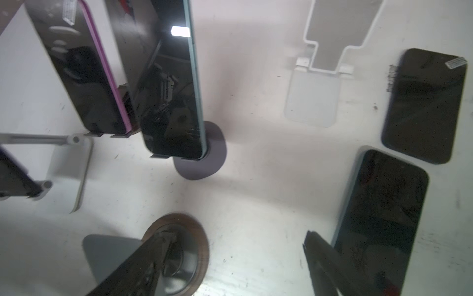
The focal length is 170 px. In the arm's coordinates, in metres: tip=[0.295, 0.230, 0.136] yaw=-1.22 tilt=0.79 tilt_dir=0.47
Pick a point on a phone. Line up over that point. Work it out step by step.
Phone: at (63, 22)
Spot straight below the gripper: (248, 221)
Error right in the image: about -0.185 m
Error up in the image: about 0.189 m
Image right, in the arm's axes = (cos(yaw), sin(yaw)) = (cos(-1.22), sin(-1.22)) = (0.344, -0.939)
Image up, in the arm's axes = (-sin(yaw), cos(yaw)) = (0.939, 0.344)
Move = error right * image right + error up * image up = -0.185 * (0.344, -0.939) + 0.189 * (0.939, 0.344) = (0.114, 0.239) m
Target = tip + move = (0.295, 0.230) + (0.114, 0.239) = (0.409, 0.469) m
Length of the move = sqrt(0.114^2 + 0.239^2) = 0.265 m
Lined up before moving (within 0.02 m)? 0.265 >= 0.02, so no
